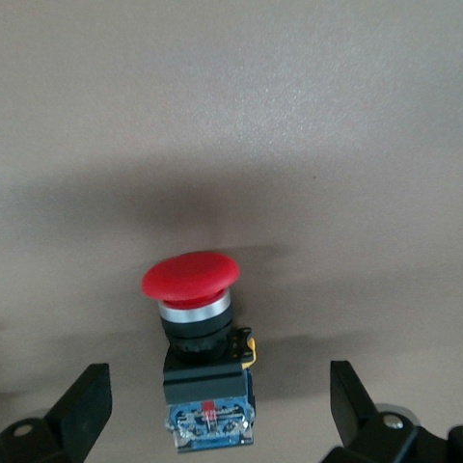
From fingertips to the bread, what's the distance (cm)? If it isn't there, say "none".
none
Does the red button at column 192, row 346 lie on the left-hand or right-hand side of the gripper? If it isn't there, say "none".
Left
